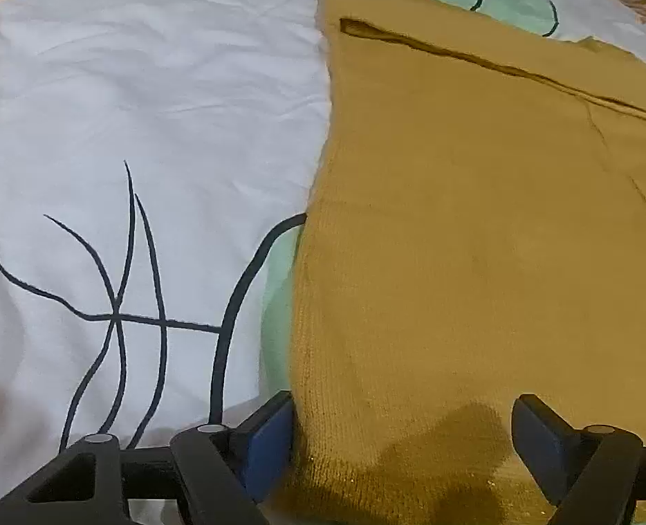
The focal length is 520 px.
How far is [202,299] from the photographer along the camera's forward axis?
0.160 m

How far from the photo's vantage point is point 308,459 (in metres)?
0.130

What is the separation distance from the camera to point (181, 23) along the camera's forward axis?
295mm

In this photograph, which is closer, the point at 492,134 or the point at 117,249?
the point at 117,249

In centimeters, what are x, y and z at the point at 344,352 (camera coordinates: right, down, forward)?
(0.6, 2.7, 15.3)

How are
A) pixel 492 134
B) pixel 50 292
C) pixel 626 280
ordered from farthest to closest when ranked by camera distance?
pixel 492 134 > pixel 626 280 > pixel 50 292

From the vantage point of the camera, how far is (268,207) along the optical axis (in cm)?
19.2

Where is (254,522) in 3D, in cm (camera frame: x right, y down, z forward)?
(-1.1, 3.8, 6.9)

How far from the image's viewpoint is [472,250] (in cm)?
19.9

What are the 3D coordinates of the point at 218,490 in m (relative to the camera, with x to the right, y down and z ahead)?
(-0.018, 0.037, 0.078)

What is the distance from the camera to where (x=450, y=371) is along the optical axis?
0.156m

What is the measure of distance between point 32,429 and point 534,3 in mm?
622

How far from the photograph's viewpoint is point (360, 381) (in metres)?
0.148

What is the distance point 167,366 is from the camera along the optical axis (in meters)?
0.146

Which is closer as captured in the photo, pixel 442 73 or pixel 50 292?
pixel 50 292

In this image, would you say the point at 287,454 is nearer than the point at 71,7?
Yes

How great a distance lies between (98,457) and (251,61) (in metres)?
0.238

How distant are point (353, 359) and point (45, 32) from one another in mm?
274

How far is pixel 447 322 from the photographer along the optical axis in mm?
170

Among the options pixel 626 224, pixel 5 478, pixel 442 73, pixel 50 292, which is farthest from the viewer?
pixel 442 73

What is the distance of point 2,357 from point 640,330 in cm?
23.5

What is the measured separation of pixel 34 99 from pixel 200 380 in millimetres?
166

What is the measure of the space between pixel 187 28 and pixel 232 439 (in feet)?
0.885
